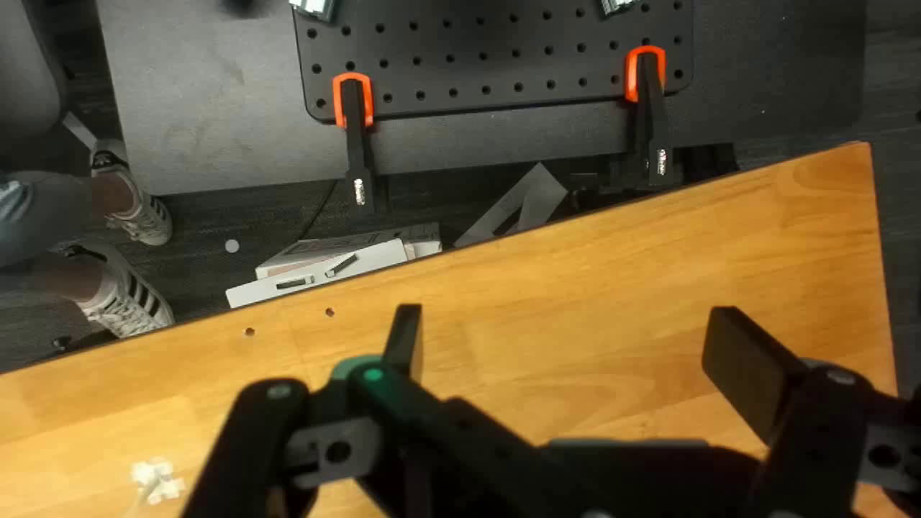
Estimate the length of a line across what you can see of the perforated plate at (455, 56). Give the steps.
Actual size ≈ 31.4 cm
Edges: (300, 64), (691, 34)
Apparent size = √((691 - 300)² + (64 - 34)²) = 392 px
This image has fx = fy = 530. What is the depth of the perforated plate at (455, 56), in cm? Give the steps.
Distance from the camera = focal length · actual size / apparent size = 530 · 31.4 / 392 = 42.5 cm
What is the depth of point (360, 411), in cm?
11.0
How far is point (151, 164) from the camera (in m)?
0.425
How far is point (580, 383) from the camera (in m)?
0.563
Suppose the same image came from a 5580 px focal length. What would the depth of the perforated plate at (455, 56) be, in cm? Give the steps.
Distance from the camera = focal length · actual size / apparent size = 5580 · 31.4 / 392 = 447.0 cm
